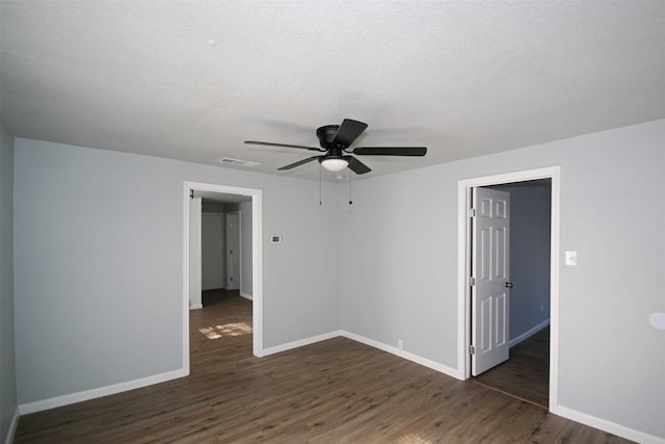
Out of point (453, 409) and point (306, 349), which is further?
point (306, 349)

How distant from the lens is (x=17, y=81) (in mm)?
1831

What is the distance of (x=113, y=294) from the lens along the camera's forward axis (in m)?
3.39

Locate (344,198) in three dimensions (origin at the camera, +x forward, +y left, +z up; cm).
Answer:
(529, -19, 38)

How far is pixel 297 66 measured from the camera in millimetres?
1677

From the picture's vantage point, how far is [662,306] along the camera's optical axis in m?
2.48

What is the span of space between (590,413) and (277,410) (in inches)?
106

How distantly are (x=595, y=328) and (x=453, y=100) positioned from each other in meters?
2.27

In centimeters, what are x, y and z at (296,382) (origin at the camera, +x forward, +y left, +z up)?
(368, 39, -175)

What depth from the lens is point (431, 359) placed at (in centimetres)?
406

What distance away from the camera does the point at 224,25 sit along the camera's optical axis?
136 centimetres

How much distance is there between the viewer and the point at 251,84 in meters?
1.89

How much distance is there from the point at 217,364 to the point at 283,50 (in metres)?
3.85

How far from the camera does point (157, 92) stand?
1.98 metres

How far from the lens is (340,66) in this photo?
66.0 inches

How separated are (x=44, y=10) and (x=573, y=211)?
3.65 metres

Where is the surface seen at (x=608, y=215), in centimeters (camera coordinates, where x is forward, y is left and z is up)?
(273, -224, 5)

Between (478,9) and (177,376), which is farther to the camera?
(177,376)

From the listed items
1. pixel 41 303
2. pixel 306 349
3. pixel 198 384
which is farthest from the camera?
pixel 306 349

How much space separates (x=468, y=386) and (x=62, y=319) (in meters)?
4.07

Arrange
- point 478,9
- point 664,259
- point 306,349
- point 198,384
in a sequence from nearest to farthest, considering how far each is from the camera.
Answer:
1. point 478,9
2. point 664,259
3. point 198,384
4. point 306,349

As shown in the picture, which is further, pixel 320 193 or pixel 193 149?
pixel 320 193

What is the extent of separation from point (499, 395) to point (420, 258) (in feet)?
5.39
